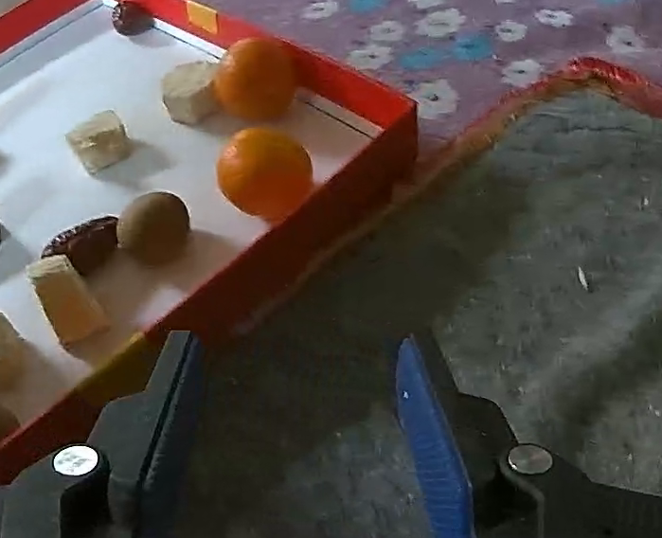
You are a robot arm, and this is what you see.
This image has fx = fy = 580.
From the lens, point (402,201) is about 20.9 cm away.
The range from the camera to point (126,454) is 7.9 cm.
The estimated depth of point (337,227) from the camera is 19.8 cm.
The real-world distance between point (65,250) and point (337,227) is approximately 9.5 cm.
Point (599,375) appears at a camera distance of 16.3 cm.
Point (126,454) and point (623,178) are 19.4 cm apart.
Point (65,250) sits 19.0 cm from the camera.
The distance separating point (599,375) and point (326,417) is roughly 8.3 cm.
